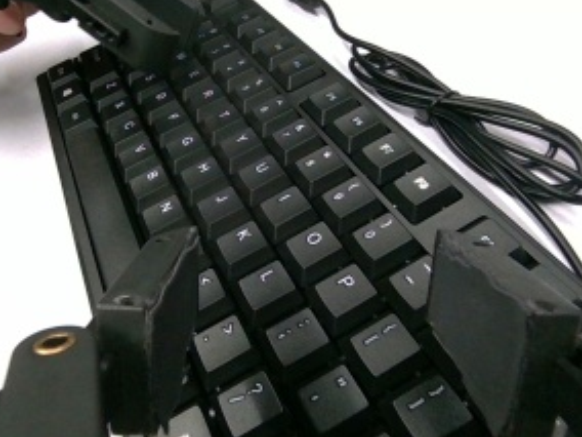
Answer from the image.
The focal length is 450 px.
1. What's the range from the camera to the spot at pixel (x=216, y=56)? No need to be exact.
Approximately 216 mm
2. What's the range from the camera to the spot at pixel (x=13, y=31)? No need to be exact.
Approximately 198 mm
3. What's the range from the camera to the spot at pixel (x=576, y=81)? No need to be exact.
Approximately 197 mm
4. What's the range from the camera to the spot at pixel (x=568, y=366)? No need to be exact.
Approximately 64 mm
